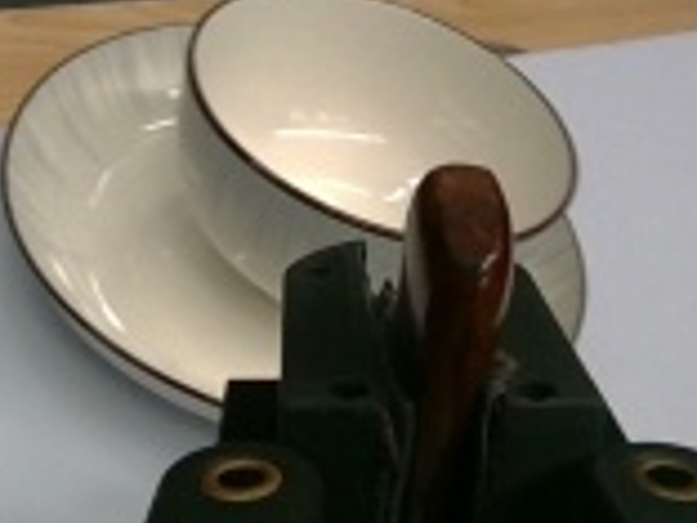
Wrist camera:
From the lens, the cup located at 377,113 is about 31.3 cm away.
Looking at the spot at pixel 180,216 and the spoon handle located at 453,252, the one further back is the spot at pixel 180,216.
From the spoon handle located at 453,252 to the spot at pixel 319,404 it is 1.7 cm.
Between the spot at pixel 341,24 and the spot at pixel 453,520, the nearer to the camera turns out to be the spot at pixel 453,520.
